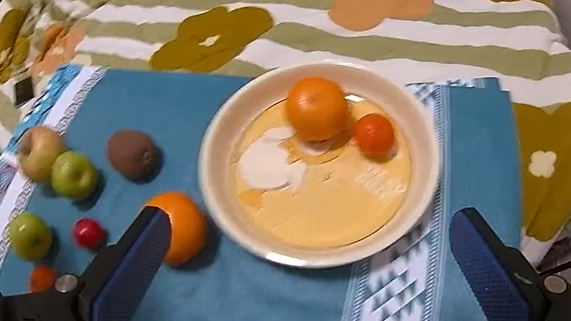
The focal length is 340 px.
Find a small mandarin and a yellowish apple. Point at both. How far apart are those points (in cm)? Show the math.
Small mandarin: pixel (374, 135), depth ≈ 27.7 cm
Yellowish apple: pixel (41, 151), depth ≈ 28.1 cm
Gap in the image plane ≈ 34.6 cm
Depth gap = 28.1 - 27.7 = 0.4 cm
Distance = √(gap in the image plane² + depth gap²) = √(34.6² + 0.4²) = 34.6 cm
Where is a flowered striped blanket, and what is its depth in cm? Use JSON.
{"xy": [307, 6], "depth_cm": 76.4}
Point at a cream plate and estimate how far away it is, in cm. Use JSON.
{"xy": [423, 181], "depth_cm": 25.3}
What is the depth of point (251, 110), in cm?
32.9
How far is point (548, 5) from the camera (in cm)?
66.5
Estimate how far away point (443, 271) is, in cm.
22.8
